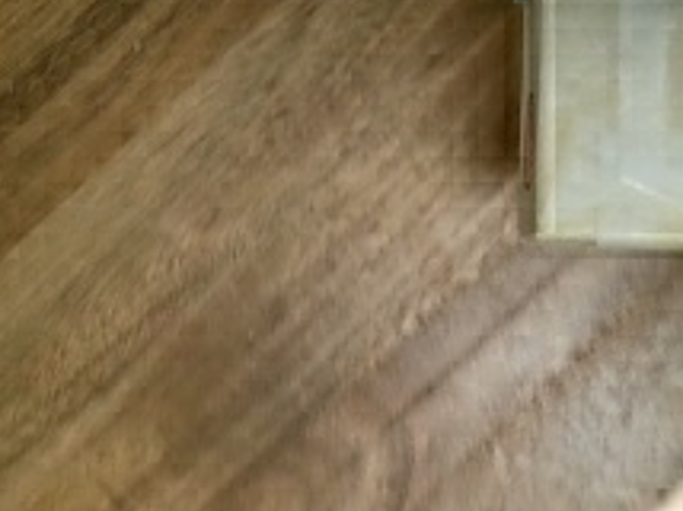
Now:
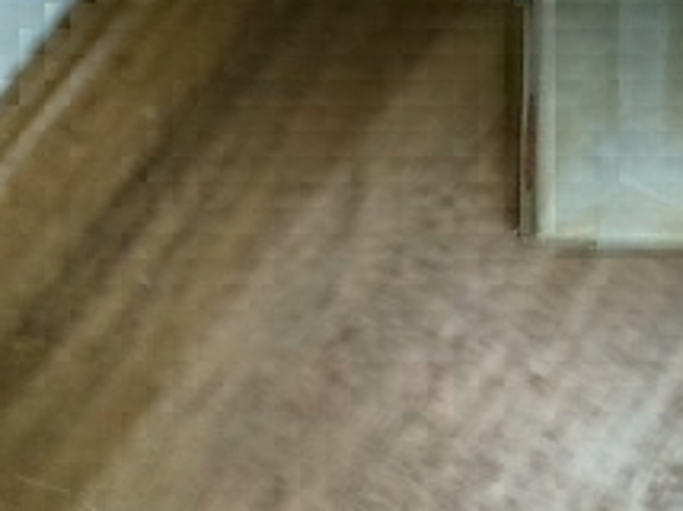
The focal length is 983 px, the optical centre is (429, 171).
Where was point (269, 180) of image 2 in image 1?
out of view
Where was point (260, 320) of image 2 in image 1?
[221, 91]
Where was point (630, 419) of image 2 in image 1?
[484, 207]
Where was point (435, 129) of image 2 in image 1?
out of view
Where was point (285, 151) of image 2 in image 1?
out of view
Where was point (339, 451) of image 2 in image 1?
[266, 197]
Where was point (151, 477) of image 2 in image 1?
[123, 193]
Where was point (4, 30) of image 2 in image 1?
out of view
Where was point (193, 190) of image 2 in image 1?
out of view
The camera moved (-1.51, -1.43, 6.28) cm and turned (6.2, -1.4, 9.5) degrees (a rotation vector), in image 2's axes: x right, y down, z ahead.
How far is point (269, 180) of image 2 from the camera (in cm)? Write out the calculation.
Same point in image 1: out of view, so can't triangulate
Depth by eye ≈ 20.3 cm
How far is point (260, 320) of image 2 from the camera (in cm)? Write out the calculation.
Same point in image 1: (221, 91)
Lens distortion: small
With the camera's turn undone = (221, 91) rotated by (-6.2, 1.4, -9.5) degrees = (245, 230)
Shift in y = 230 - 320 = -90 px
Pixels from centre = 230 - 171 = 59 px
Depth = (focal length * move down - pixels from centre * move ahead) / shift = (983 * (-1.43) - 59 * 6.28) / (-90) = (-1405.69 - 370.52) / (-90) = -1776.21 / (-90) = 19.7 cm
